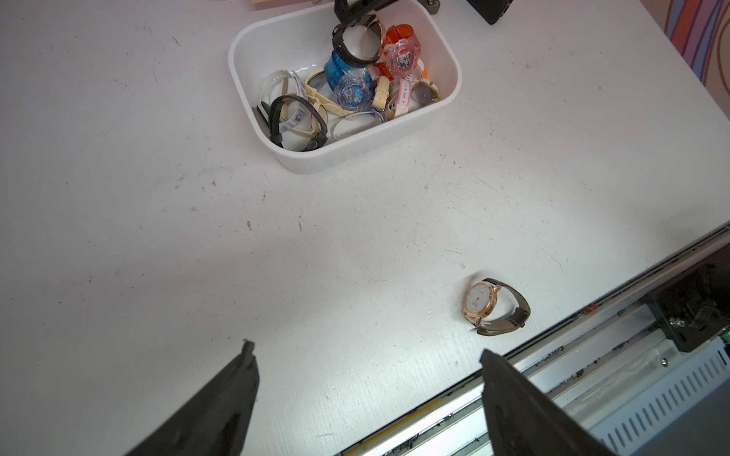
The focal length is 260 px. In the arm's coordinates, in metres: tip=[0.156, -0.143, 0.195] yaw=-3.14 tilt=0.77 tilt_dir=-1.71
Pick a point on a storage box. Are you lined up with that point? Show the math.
Storage box: pixel (287, 41)
Going straight down, the gripper lands at: (342, 328)
Offset right in the image ≈ -0.077 m
Offset up in the image ≈ 0.310 m
Image right, in the arm's axes = (cos(yaw), sin(yaw)) = (cos(-3.14), sin(-3.14)) = (-1.000, -0.002)
Image up, in the arm's axes = (-sin(yaw), cos(yaw)) = (0.002, -1.000)
Move = offset right * image right + offset up * image up = -0.077 * (-1.000, -0.002) + 0.310 * (0.002, -1.000) = (0.078, -0.310) m
Goal = tip + move = (0.156, -0.143) + (0.078, -0.310) = (0.234, -0.453) m
Distance to move = sqrt(0.078^2 + (-0.310)^2) = 0.320 m
Lined up (within 0.02 m)? 0.320 >= 0.02, so no
